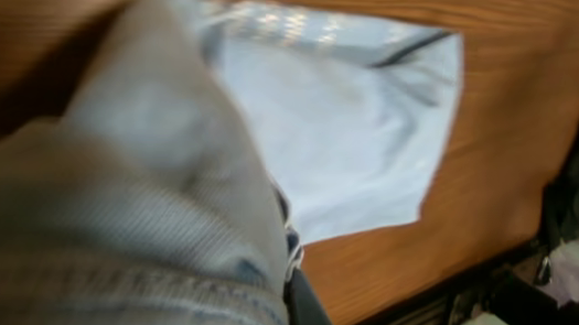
<question>Is the camera more than 800mm away from point <386, 318>?
1: No
2: Yes</question>
<answer>1</answer>
<question>What depth does the camera see point <531, 10> at?
1: 373mm
2: 800mm</question>
<answer>1</answer>
<question>Estimate the distance from the camera to point <458, 31>.
1: 211mm
2: 328mm
3: 510mm
4: 795mm</question>
<answer>2</answer>
<question>How distant is point <145, 10> from point <531, 10>?
1: 630mm
2: 381mm</question>
<answer>2</answer>
<question>Check the photo: how much farther is point <336, 245> than point <145, 10>?
1: 118mm
2: 171mm</question>
<answer>2</answer>
